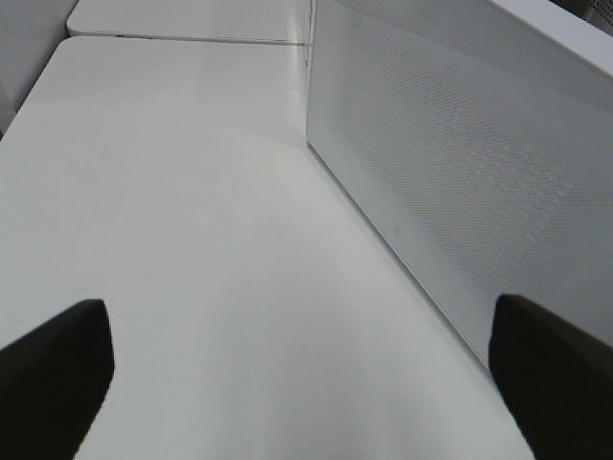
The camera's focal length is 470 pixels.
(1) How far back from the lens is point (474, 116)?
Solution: 0.296 metres
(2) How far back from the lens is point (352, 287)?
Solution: 0.415 metres
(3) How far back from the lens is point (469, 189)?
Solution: 0.319 metres
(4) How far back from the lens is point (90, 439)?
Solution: 0.324 metres
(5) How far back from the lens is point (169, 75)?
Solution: 0.629 metres
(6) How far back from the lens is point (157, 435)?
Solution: 0.327 metres
